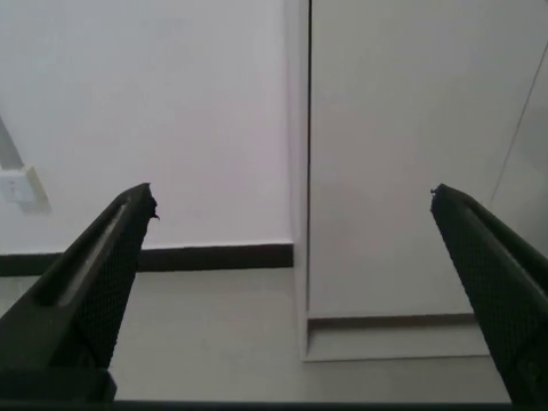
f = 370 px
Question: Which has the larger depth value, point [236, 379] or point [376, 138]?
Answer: point [236, 379]

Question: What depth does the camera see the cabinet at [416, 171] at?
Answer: approximately 0.369 m

